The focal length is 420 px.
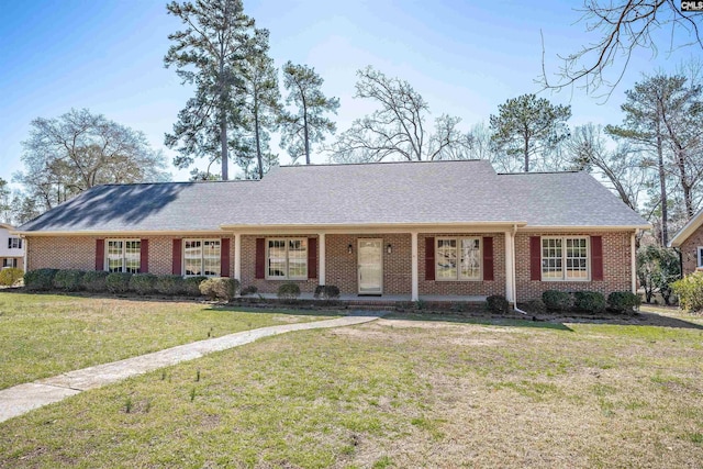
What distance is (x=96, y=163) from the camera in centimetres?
3578

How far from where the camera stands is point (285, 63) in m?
33.1

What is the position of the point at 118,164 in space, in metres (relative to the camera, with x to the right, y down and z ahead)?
(-20.33, -6.12, 36.44)

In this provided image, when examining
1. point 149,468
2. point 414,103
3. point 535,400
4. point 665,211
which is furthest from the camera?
point 414,103

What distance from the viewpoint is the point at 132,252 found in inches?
661

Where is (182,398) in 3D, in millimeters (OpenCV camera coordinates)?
(-1906, 1851, 4730)

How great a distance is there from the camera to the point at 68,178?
36.2 m

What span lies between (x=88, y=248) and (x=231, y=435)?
16567 millimetres

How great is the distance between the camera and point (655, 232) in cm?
3000

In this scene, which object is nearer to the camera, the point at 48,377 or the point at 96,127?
the point at 48,377

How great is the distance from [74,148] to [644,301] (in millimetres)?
41184

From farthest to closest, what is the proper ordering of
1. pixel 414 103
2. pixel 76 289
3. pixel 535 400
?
pixel 414 103 → pixel 76 289 → pixel 535 400

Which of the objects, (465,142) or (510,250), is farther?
(465,142)

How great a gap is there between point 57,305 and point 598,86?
1427cm

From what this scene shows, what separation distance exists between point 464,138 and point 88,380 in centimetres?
3020

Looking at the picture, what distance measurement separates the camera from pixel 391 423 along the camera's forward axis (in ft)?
13.7

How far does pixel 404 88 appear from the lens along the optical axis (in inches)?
1227

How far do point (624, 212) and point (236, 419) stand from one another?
14.3 m

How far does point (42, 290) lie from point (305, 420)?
56.4 ft

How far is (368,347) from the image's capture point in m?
7.46

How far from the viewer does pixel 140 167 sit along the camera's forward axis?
37.8 meters

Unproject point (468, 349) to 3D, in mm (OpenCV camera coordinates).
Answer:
(2059, 2030, 7363)

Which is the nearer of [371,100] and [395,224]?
[395,224]
